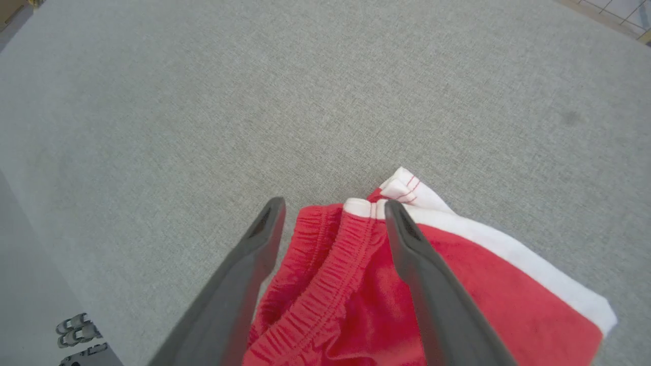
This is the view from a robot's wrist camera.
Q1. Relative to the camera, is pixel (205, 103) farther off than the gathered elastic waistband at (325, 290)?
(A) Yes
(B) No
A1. (A) Yes

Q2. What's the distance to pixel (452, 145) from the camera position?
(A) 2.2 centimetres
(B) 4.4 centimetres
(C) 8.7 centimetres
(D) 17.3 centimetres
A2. (D) 17.3 centimetres

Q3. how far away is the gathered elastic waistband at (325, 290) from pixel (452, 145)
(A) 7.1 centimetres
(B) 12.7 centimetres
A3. (B) 12.7 centimetres

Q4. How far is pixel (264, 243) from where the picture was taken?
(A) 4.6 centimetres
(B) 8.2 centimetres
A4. (B) 8.2 centimetres

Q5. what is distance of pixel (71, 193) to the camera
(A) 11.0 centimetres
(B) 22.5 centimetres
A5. (B) 22.5 centimetres

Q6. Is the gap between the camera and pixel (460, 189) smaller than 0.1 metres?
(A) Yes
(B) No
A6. (B) No

